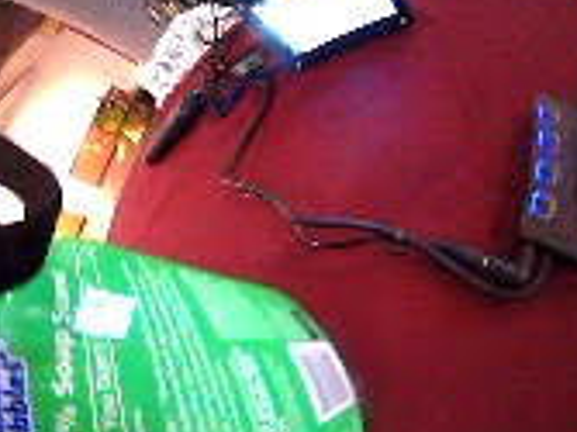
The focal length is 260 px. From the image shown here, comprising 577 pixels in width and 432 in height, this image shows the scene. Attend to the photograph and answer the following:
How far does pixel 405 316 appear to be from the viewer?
0.13m

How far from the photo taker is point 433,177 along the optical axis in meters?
0.15

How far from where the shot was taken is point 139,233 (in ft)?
1.38

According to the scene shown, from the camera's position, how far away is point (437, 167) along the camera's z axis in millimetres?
154

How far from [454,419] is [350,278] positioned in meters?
0.10

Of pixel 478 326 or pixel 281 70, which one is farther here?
pixel 281 70

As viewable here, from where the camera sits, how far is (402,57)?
0.20 meters

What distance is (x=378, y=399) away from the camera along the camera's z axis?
0.387 feet

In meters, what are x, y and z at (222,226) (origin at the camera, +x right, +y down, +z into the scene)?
(-0.066, 0.009, 0.266)

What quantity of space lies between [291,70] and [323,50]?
0.06 m

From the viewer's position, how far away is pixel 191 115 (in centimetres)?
42.0

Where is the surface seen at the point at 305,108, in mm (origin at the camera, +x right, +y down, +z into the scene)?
(18, -104, 257)

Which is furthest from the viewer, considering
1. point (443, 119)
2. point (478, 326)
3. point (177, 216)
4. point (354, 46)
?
point (177, 216)

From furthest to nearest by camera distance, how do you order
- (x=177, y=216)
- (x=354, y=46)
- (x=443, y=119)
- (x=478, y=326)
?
1. (x=177, y=216)
2. (x=354, y=46)
3. (x=443, y=119)
4. (x=478, y=326)

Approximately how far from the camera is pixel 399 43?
0.21 meters

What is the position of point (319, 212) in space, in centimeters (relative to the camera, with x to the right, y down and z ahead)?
(2.3, -0.3, 19.5)

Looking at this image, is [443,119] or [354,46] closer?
[443,119]

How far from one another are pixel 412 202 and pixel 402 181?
0.64 inches

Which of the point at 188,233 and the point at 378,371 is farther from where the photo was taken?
the point at 188,233

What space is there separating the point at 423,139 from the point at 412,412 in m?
0.16

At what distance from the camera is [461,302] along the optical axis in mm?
119

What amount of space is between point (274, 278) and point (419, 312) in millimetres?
105

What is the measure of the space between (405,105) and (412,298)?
0.442ft
